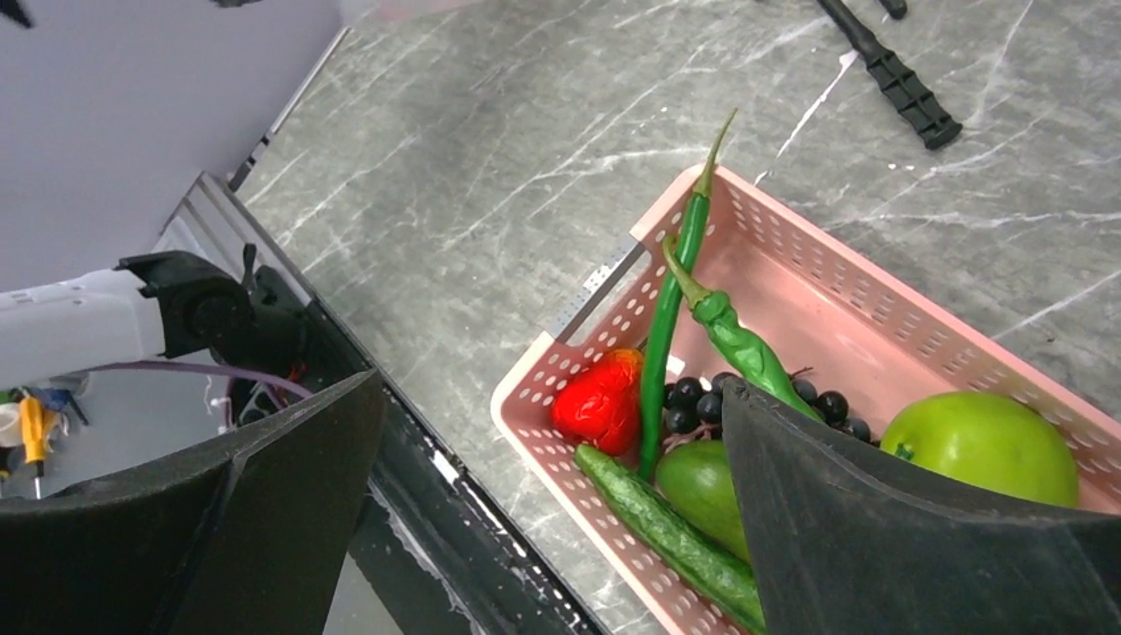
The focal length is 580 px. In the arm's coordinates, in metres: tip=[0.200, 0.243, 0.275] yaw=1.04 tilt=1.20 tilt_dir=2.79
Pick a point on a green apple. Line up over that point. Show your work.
Green apple: pixel (978, 443)
Spot straight below the gripper: (731, 447)
Error right in the image ≈ 0.125 m
Error up in the image ≈ -0.005 m
Image right, in the arm's axes = (cos(yaw), sin(yaw)) = (cos(1.04), sin(1.04)) = (0.506, 0.862)
Image up, in the arm's axes = (-sin(yaw), cos(yaw)) = (-0.862, 0.506)
Move = error right × image right + error up × image up = 0.125 × (0.506, 0.862) + (-0.005) × (-0.862, 0.506) = (0.068, 0.105) m
New position = tip + move = (0.200, 0.243) + (0.068, 0.105) = (0.268, 0.348) m
Distance to move = √(0.068² + 0.105²) = 0.125 m
Lined up before moving (within 0.02 m)? 0.125 ≥ 0.02, so no
